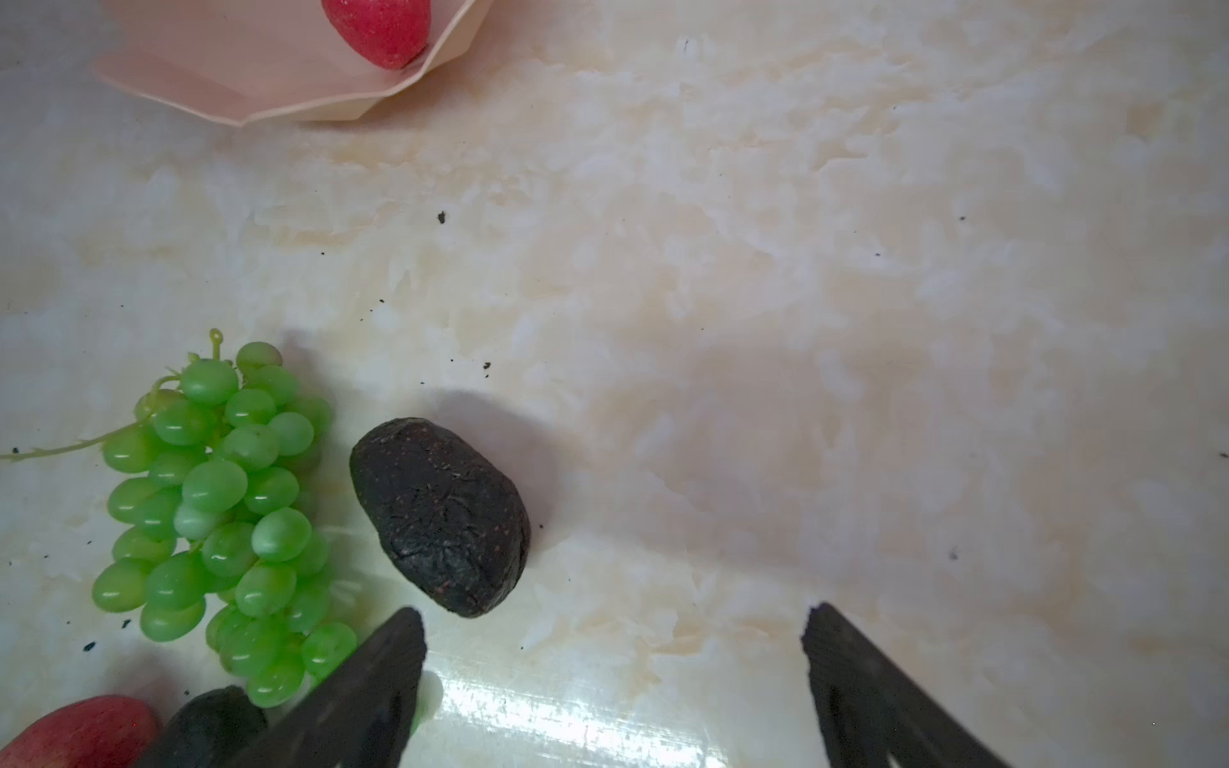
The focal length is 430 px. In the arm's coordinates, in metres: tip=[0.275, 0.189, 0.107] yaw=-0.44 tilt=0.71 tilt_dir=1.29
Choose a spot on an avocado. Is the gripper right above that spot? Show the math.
Avocado: pixel (441, 505)
Where the gripper would land: (637, 560)
Offset right in the picture ≈ -0.069 m
Offset up in the picture ≈ 0.023 m
Picture right, in the arm's axes = (cos(yaw), sin(yaw)) = (cos(-0.44), sin(-0.44)) = (0.905, -0.426)
Picture up, in the arm's axes = (-sin(yaw), cos(yaw)) = (0.426, 0.905)
Move = offset right * picture right + offset up * picture up = -0.069 * (0.905, -0.426) + 0.023 * (0.426, 0.905) = (-0.053, 0.050) m
Goal = tip + move = (0.275, 0.189) + (-0.053, 0.050) = (0.222, 0.239) m
Length of the move = sqrt((-0.053)^2 + 0.050^2) = 0.073 m
Lined up (within 0.02 m)? 0.073 >= 0.02, so no
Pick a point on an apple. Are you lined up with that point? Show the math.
Apple: pixel (386, 27)
Where the gripper would land: (637, 560)
Offset right in the picture ≈ -0.120 m
Offset up in the picture ≈ 0.244 m
Picture right, in the arm's axes = (cos(yaw), sin(yaw)) = (cos(-0.44), sin(-0.44)) = (0.905, -0.426)
Picture up, in the arm's axes = (-sin(yaw), cos(yaw)) = (0.426, 0.905)
Move = offset right * picture right + offset up * picture up = -0.120 * (0.905, -0.426) + 0.244 * (0.426, 0.905) = (-0.005, 0.272) m
Goal = tip + move = (0.275, 0.189) + (-0.005, 0.272) = (0.270, 0.461) m
Length of the move = sqrt((-0.005)^2 + 0.272^2) = 0.272 m
Lined up (within 0.02 m)? 0.272 >= 0.02, so no
